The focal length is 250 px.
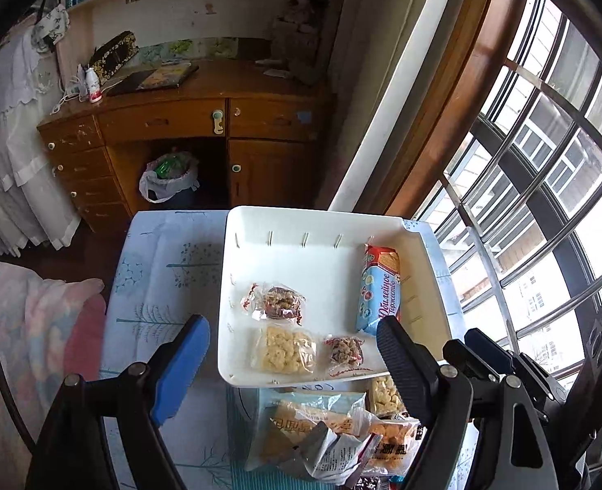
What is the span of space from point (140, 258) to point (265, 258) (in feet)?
0.731

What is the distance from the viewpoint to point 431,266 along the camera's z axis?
364 millimetres

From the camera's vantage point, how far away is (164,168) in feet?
3.562

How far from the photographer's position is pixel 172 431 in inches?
9.29

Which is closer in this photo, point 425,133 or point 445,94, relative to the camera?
point 445,94

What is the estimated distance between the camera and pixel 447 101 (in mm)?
443

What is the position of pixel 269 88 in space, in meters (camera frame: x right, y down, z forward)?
(-0.096, -0.511, 0.702)

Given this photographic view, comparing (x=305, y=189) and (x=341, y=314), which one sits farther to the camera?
(x=305, y=189)

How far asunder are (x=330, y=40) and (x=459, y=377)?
1.083m

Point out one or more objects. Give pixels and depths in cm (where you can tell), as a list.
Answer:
- white tray (251, 229): 39.6 cm
- pale crisp bag (312, 421)
- patterned tablecloth (161, 262): 37.7 cm

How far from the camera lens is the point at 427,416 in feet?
0.200

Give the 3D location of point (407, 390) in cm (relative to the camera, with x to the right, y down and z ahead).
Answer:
(4.2, 5.5, 7.8)

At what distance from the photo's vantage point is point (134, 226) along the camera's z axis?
0.403 m

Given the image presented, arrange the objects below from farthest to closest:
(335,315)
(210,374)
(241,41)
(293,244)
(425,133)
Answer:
(241,41) > (425,133) > (293,244) > (335,315) > (210,374)

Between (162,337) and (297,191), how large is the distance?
0.819 m

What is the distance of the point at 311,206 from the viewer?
102.0 cm

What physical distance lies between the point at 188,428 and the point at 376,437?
242 mm

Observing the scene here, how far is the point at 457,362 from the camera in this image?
14.5 cm
